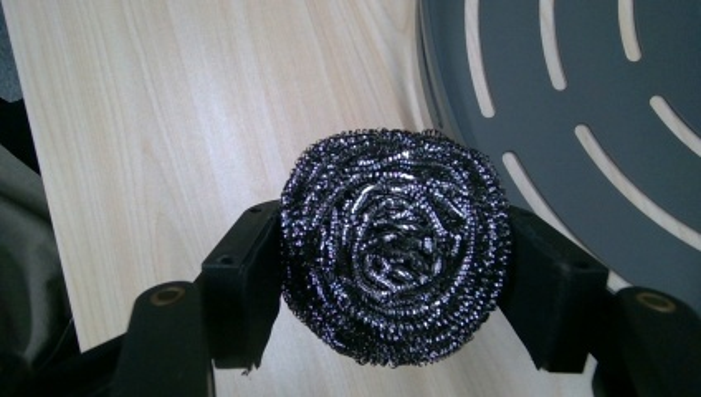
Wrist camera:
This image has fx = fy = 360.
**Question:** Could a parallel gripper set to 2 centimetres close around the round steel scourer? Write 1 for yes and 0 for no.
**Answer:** 0

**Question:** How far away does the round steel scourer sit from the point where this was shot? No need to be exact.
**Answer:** It's about 7 centimetres away.

